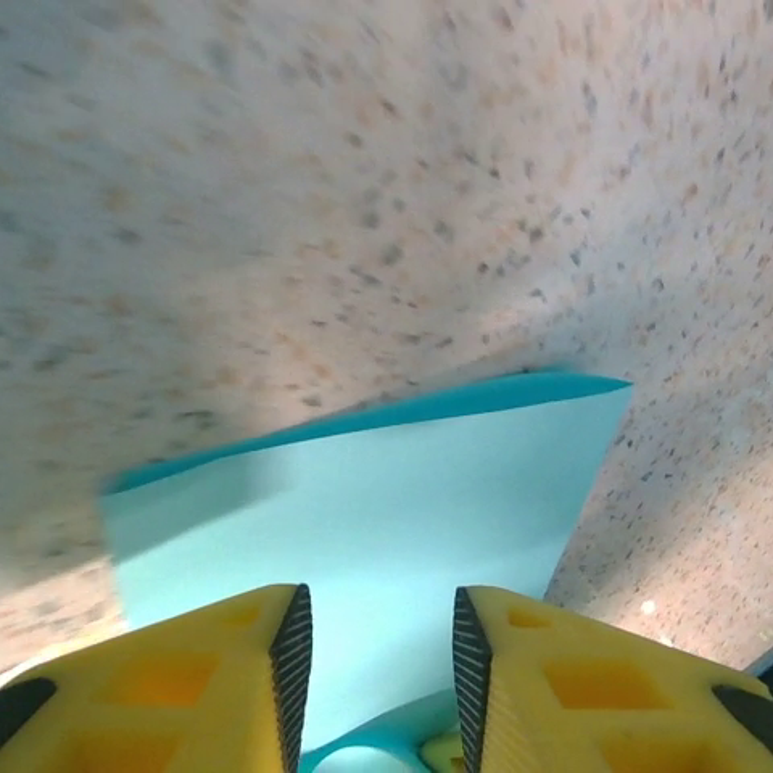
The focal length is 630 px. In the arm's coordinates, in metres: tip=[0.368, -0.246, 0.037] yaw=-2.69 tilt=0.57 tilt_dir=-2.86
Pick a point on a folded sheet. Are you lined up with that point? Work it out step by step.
Folded sheet: at (390, 482)
Where the gripper would land: (306, 513)
Gap right in the picture ≈ 0.018 m
Gap up in the picture ≈ 0.000 m
Picture right, in the arm's axes = (cos(yaw), sin(yaw)) = (cos(-2.69), sin(-2.69)) = (-0.900, -0.436)
Picture up, in the arm's axes = (-sin(yaw), cos(yaw)) = (0.436, -0.900)
Move = gap right * picture right + gap up * picture up = 0.018 * (-0.900, -0.436) + 0.000 * (0.436, -0.900) = (-0.016, -0.008) m
Target = tip + move = (0.368, -0.246) + (-0.016, -0.008) = (0.352, -0.254) m
Distance to move = sqrt((-0.016)^2 + (-0.008)^2) = 0.018 m
Lined up (within 0.02 m)? 0.018 < 0.02, so yes
